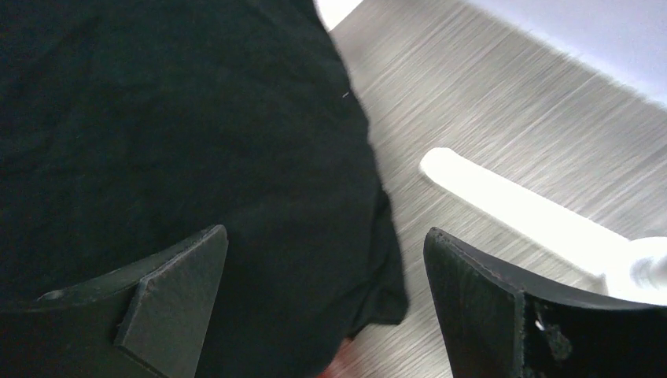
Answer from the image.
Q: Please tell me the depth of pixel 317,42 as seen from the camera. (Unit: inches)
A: ~9.9 inches
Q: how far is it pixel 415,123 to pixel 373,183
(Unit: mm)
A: ~125 millimeters
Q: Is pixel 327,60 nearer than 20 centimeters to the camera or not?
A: nope
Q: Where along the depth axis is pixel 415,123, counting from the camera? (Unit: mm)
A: ~372 millimeters
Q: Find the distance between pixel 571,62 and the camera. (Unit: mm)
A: ~312 millimeters
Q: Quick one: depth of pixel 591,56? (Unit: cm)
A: ~30.4 centimeters
